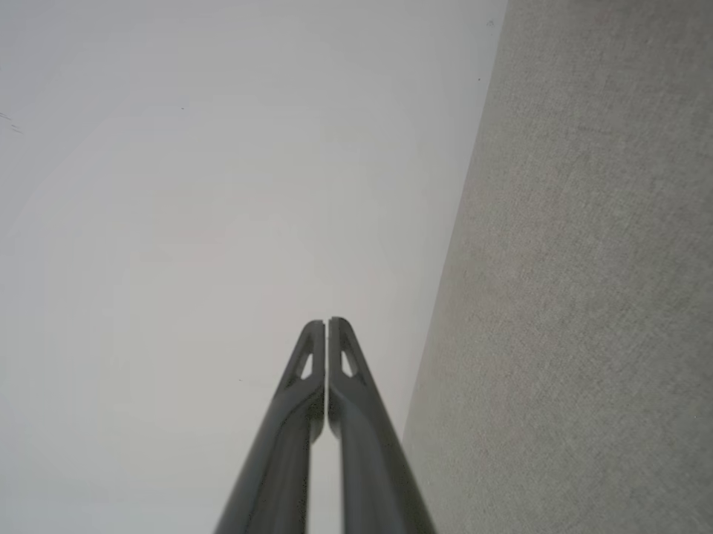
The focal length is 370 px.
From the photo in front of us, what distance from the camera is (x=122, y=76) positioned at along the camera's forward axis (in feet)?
1.432

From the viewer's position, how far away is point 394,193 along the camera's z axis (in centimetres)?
54.5

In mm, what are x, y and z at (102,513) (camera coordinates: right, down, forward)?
(-540, 529, 710)

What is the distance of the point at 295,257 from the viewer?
22.01 inches

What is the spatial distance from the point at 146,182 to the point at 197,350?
28.8 centimetres

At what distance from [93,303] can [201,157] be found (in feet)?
0.991

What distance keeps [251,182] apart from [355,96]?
0.608 feet

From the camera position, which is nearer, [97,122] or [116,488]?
[97,122]

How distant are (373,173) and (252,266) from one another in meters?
0.228

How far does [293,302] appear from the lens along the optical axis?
0.587 meters

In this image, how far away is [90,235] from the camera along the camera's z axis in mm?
506

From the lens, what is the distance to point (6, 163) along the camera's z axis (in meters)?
0.448

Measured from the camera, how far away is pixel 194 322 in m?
0.580

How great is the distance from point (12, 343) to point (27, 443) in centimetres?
23.2

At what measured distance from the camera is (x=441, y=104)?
1.720 feet

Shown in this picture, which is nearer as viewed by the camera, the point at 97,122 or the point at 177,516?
the point at 97,122

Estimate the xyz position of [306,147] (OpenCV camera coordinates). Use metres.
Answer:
(-0.071, -0.167, 0.508)

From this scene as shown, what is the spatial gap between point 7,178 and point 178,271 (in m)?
0.268

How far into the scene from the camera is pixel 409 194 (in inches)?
21.73

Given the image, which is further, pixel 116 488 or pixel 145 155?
pixel 116 488

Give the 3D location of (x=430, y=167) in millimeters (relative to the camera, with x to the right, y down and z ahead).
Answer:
(107, -147, 552)
